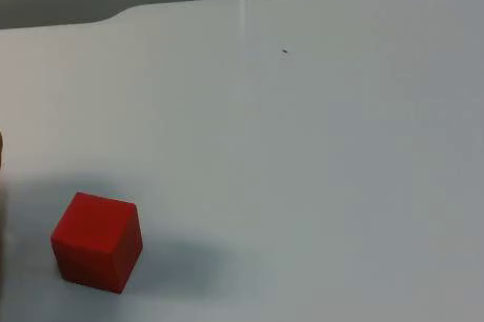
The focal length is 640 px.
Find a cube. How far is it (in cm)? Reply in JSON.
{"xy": [98, 241], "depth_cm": 45.6}
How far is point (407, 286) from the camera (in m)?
0.473
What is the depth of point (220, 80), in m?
0.656
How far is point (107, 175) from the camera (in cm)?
57.6
